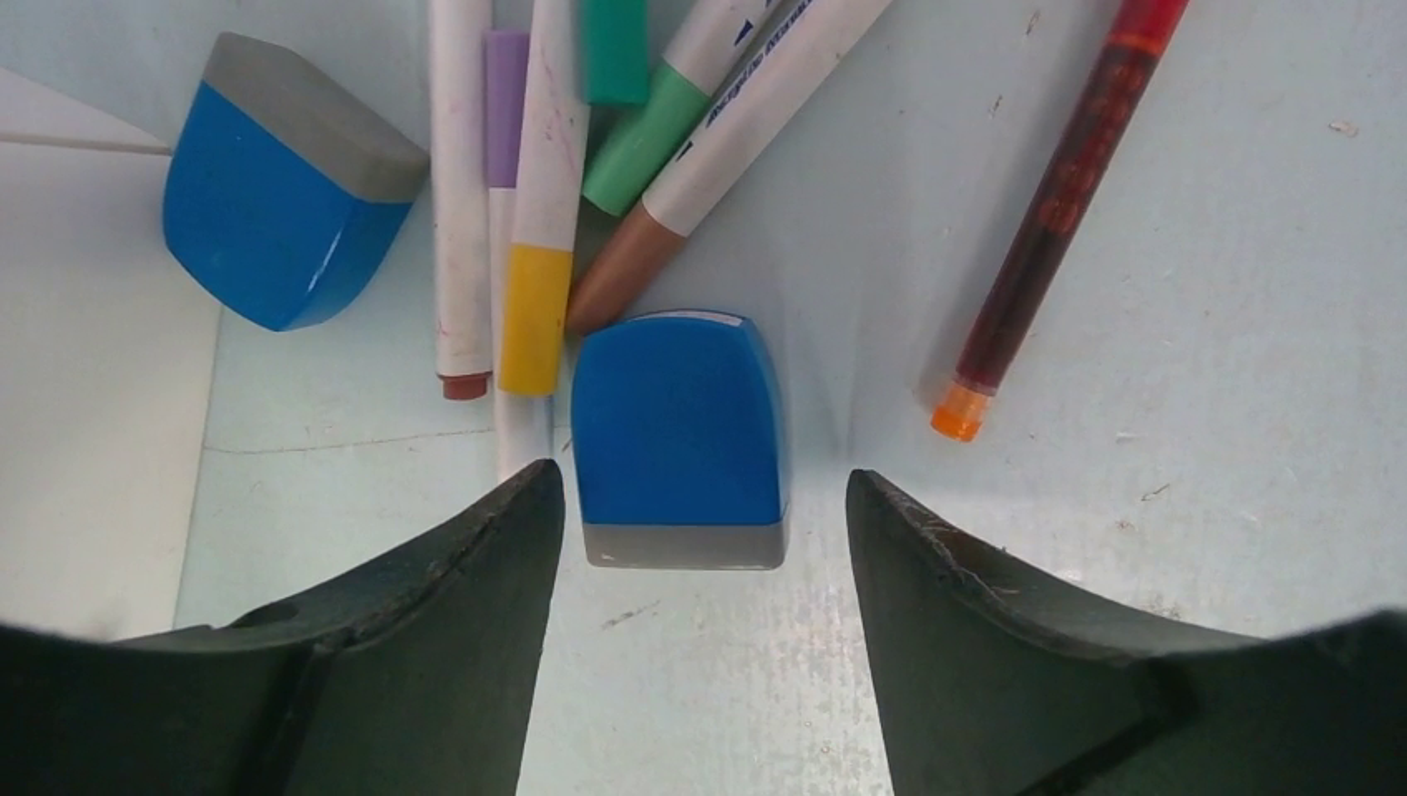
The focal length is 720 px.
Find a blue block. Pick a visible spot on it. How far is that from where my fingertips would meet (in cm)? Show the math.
Where the fingertips would meet: pixel (699, 486), depth ≈ 14.9 cm
Blue block: pixel (677, 413), depth ≈ 14.1 cm
Ahead = object depth - fingertip depth = 14.1 - 14.9 = -0.8 cm
Right of the fingertips ≈ -0.4 cm
Down from the fingertips ≈ -1.5 cm
Straight-line distance = sqrt(ahead^2 + right^2 + down^2) = sqrt((-0.8)^2 + (-0.4)^2 + (-1.5)^2) = 1.7 cm
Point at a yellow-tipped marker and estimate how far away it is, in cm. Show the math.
Location: (535, 291)
Edges: (517, 195), (578, 201)
Size in the image = sqrt((578 - 517)^2 + (201 - 195)^2) = 61 px
Actual size ≈ 1.2 cm
Depth = focal length * actual size / size in the image = 720 * 1.2 / 61 = 14.2 cm
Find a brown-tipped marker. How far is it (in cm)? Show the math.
Location: (639, 266)
Edges: (575, 335), (659, 224)
Size in the image = sqrt((659 - 575)^2 + (335 - 224)^2) = 139 px
Actual size ≈ 3.0 cm
Depth = focal length * actual size / size in the image = 720 * 3.0 / 139 = 15.5 cm
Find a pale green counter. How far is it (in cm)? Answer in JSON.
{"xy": [1162, 499], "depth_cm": 14.6}
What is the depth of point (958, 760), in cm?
8.2
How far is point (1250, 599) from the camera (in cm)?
14.8
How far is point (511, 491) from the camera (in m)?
0.126
